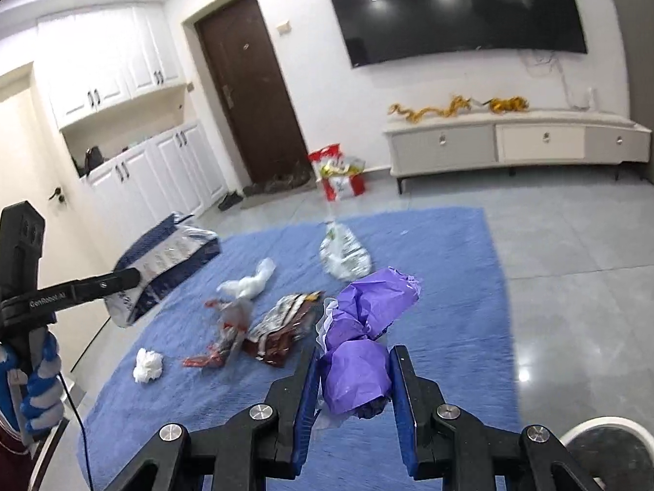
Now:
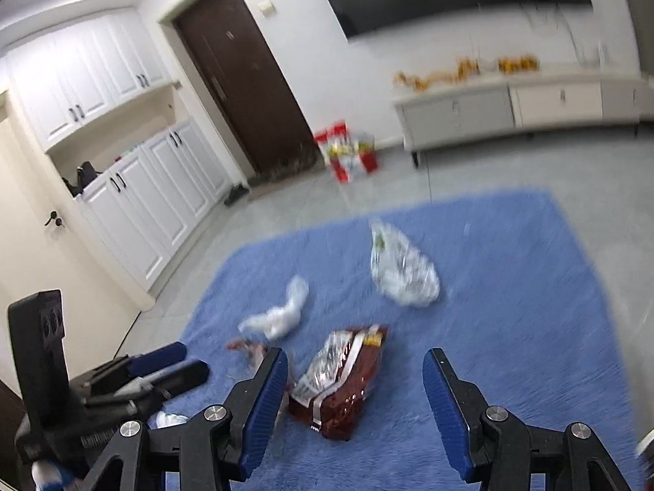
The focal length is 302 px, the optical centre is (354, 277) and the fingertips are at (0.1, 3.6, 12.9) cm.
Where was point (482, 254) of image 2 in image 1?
[412, 249]
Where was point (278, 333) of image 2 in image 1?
[246, 295]
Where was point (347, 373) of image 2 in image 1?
[289, 319]
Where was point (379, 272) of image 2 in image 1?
[326, 255]
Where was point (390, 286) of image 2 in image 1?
[331, 263]
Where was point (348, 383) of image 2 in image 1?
[288, 325]
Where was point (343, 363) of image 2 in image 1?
[287, 313]
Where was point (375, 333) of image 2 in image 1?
[314, 294]
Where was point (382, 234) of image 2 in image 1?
[334, 228]
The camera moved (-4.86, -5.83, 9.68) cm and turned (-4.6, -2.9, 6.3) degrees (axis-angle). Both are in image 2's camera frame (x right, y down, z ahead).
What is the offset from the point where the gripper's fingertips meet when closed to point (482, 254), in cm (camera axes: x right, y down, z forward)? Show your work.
Same point in image 1: (412, 249)
Lens distortion: too large to triangulate
Depth ≈ 32.4 cm
Right of the camera ≈ 14.8 cm
Down from the camera ≈ -2.7 cm
From the fingertips = (right, down, depth) - fingertips = (14.8, -2.7, 32.4) - (0.1, 3.6, 12.9) = (14.7, -6.3, 19.5) cm
Is that point where the fingertips would close? no
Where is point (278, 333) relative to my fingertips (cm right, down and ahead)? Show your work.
Same point in image 1: (246, 295)
Lens distortion: small
Corrected for the turn = (246, 295) rotated by (4.6, 2.9, -6.3) degrees = (264, 281)
Shift in y = 281 - 333 = -52 px
Pixels from centre = 281 - 277 = 4 px
Depth = (focal length · move down - pixels from centre · move ahead) / shift = (302 · (-5.83) - 4 · 9.68) / (-52) = (-1760.66 - 38.72) / (-52) = -1799.38 / (-52) = 34.6 cm
Right of the camera ≈ -9.0 cm
Down from the camera ≈ 6.6 cm
From the fingertips = (right, down, depth) - fingertips = (-9.0, 6.6, 34.6) - (0.1, 3.6, 12.9) = (-9.1, 3.0, 21.7) cm
Is that point where the fingertips would close? no
